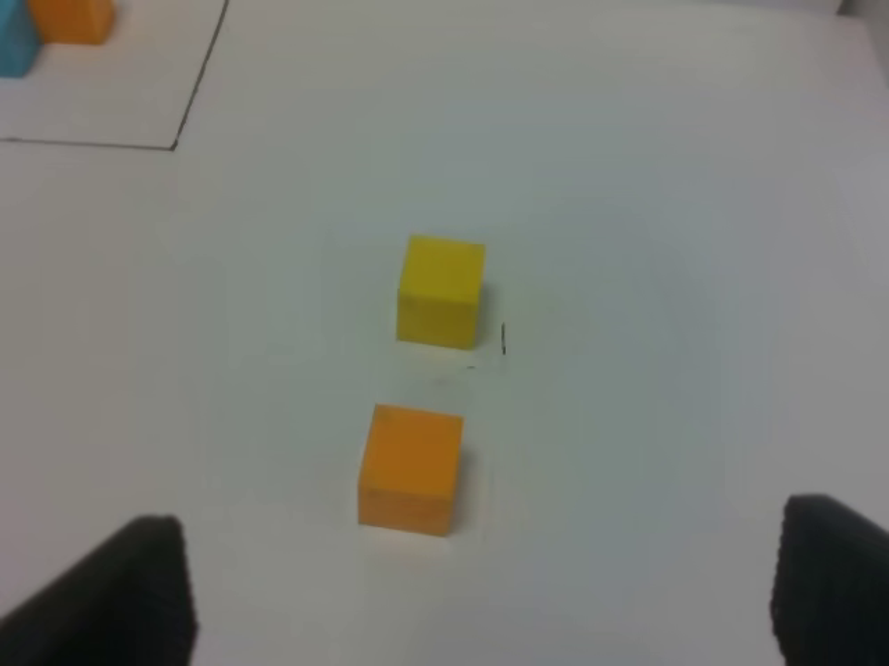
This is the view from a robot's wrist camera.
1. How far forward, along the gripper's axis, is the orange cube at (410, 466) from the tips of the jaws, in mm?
Ignoring sideways offset, the orange cube at (410, 466) is ahead of the fingertips along the approach axis by 214 mm.
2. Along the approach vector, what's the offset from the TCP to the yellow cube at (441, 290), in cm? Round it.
The yellow cube at (441, 290) lies ahead of the gripper tips, along the gripper axis, by 30 cm.
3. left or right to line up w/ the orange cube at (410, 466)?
To bring the tool in line with the orange cube at (410, 466), nudge it left.
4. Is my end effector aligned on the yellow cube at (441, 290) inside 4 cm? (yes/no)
No.
